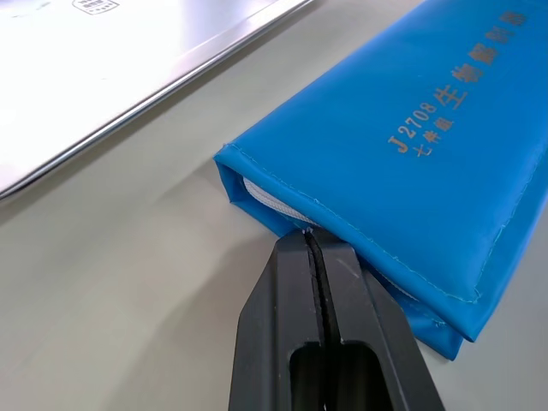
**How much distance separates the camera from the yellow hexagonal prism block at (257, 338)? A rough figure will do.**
Not visible

